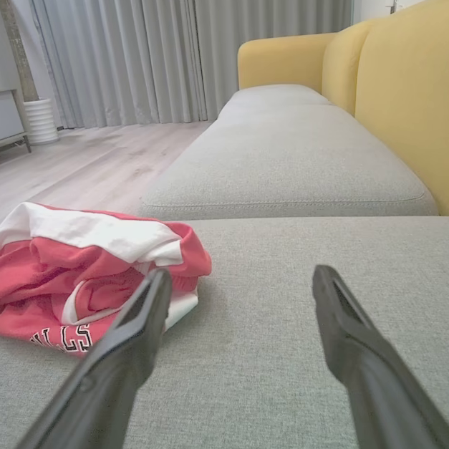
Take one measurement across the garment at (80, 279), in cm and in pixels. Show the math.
True size ≈ 9.9 cm
Opposite edges: (70, 352), (90, 210)
Apparent size = sqrt((90 - 70)^2 + (352 - 210)^2) = 143 px
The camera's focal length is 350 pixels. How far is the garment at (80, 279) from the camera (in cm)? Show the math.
Depth = focal length * true size / apparent size = 350 * 9.9 / 143 = 24.2 cm
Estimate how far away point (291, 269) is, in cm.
32.1
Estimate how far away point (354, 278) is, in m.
0.304
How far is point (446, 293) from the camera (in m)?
0.280
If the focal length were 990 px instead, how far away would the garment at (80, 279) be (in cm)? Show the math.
Depth = focal length * true size / apparent size = 990 * 9.9 / 143 = 68.5 cm
